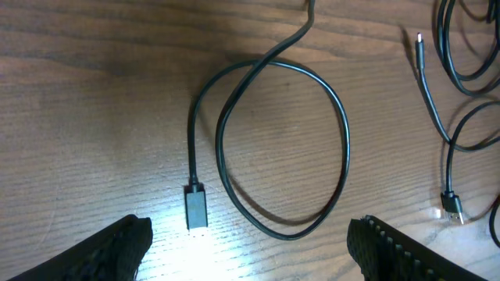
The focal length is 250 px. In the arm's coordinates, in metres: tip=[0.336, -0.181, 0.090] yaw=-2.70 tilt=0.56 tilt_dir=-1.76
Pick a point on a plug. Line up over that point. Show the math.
Plug: pixel (450, 199)
Spot straight below the gripper: (204, 184)
Gap right in the picture ≈ 0.261 m
Gap up in the picture ≈ -0.030 m
Picture right, in the arm's axes = (cos(yaw), sin(yaw)) = (cos(-2.70), sin(-2.70)) = (-0.904, -0.427)
Picture up, in the arm's axes = (-sin(yaw), cos(yaw)) = (0.427, -0.904)
Move = gap right * picture right + gap up * picture up = 0.261 * (-0.904, -0.427) + (-0.030) * (0.427, -0.904) = (-0.249, -0.084) m
Target = tip + move = (0.336, -0.181) + (-0.249, -0.084) = (0.087, -0.265) m
Length of the move = sqrt((-0.249)^2 + (-0.084)^2) = 0.263 m
Lined up to begin with (within 0.02 m)? 0.263 >= 0.02, so no
